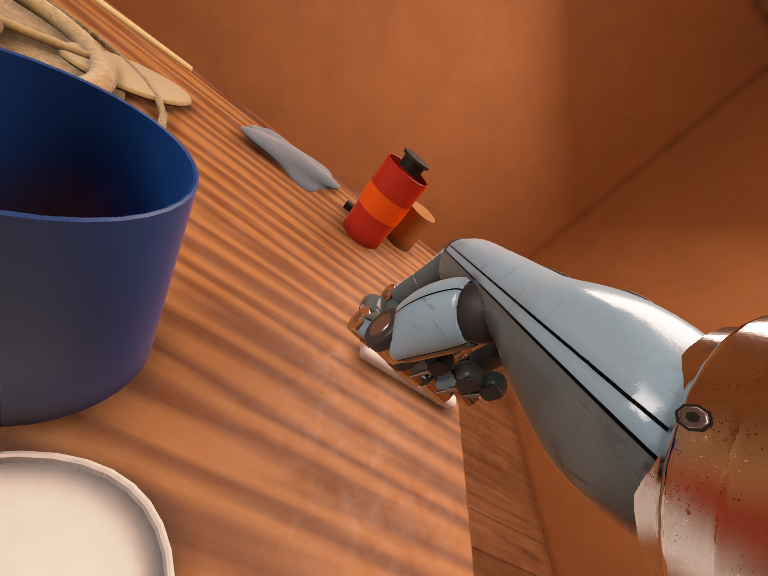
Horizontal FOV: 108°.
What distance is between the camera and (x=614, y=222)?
87.56 inches

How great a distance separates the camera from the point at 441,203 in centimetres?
269.8

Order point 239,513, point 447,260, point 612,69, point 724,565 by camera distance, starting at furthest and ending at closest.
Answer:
point 612,69
point 239,513
point 447,260
point 724,565

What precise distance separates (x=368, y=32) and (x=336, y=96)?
485 mm

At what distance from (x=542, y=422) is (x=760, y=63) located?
348.0 cm

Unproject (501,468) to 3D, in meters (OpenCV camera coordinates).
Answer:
(0.673, 1.033, 1.591)

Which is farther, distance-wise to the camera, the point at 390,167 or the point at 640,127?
the point at 640,127

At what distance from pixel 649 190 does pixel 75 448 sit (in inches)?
121.72

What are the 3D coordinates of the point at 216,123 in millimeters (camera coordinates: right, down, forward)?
(-434, -427, 721)

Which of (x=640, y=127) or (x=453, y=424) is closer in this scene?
(x=453, y=424)

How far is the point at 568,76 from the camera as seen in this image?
6.750ft

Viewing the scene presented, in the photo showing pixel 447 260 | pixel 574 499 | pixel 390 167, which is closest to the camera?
pixel 447 260

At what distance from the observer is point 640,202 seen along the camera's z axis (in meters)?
2.13

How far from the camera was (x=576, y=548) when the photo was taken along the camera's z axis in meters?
1.32

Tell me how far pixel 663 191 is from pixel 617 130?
60.2 centimetres

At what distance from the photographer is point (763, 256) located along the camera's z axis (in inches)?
53.39

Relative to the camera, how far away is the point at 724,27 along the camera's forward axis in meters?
1.82

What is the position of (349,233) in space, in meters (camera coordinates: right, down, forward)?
(-0.094, -0.148, 0.755)

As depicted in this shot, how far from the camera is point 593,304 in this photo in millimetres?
63

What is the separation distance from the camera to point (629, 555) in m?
1.17

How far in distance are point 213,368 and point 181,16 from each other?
3.18 metres

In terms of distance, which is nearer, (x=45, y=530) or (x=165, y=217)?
(x=165, y=217)

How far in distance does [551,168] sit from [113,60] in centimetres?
277.3
